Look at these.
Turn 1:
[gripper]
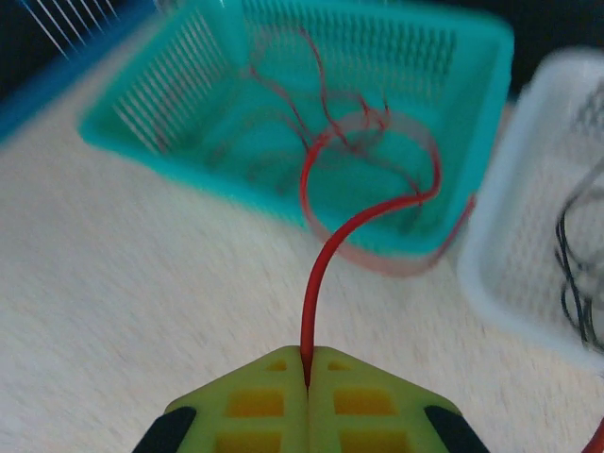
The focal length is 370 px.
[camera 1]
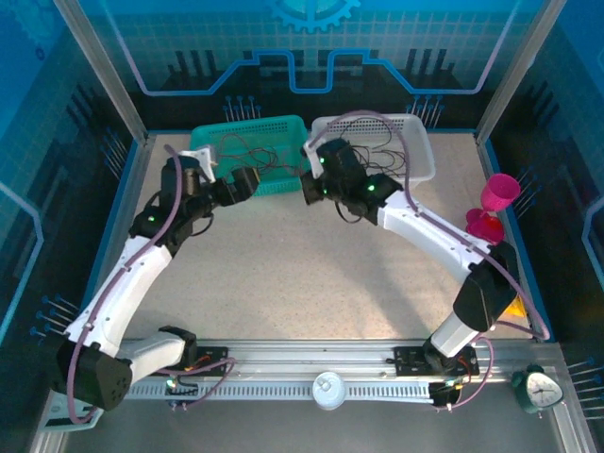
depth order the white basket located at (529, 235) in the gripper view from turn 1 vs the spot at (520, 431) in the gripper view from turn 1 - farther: The white basket located at (529, 235) in the gripper view from turn 1
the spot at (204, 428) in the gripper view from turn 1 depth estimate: 58 mm
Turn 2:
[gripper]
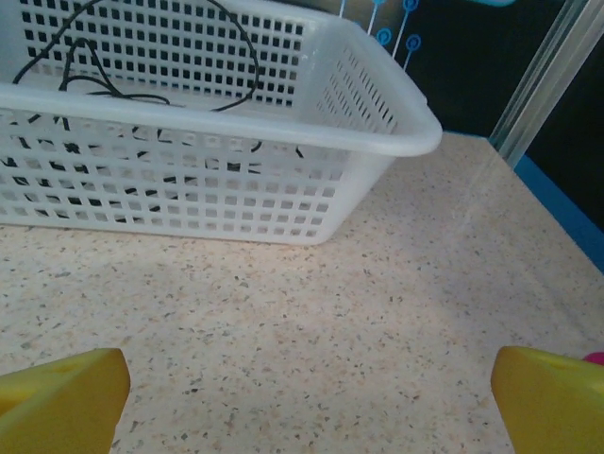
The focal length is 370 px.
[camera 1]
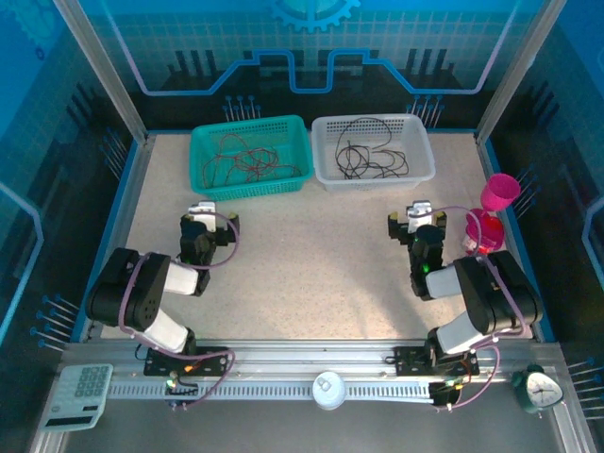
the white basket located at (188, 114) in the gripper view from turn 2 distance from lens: 149 mm
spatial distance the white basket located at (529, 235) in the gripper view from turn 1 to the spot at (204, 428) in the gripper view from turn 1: 372 mm
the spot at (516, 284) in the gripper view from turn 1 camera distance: 330 mm
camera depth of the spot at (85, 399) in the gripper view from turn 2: 79 mm
